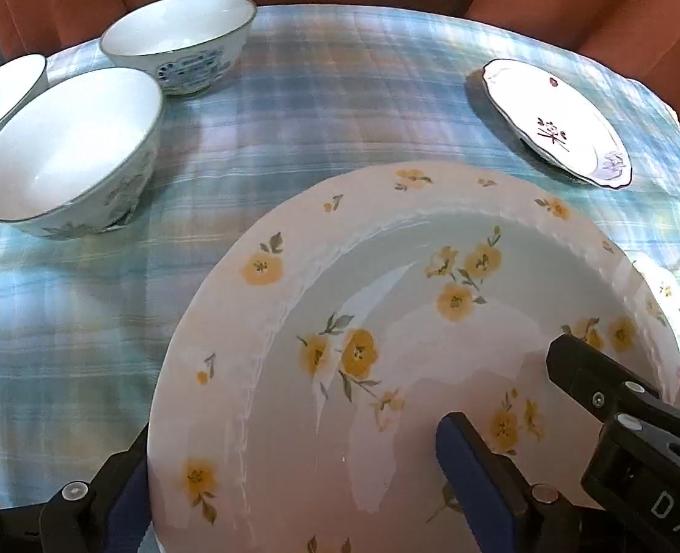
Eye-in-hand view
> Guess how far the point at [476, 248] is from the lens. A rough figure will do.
Approximately 0.13 m
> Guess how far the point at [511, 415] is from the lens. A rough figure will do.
Approximately 0.12 m
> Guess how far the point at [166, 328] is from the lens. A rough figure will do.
Approximately 0.18 m
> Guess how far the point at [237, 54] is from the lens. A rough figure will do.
Approximately 0.24 m
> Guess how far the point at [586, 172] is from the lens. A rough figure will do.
Approximately 0.29 m
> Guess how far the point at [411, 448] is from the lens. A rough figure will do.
Approximately 0.11 m
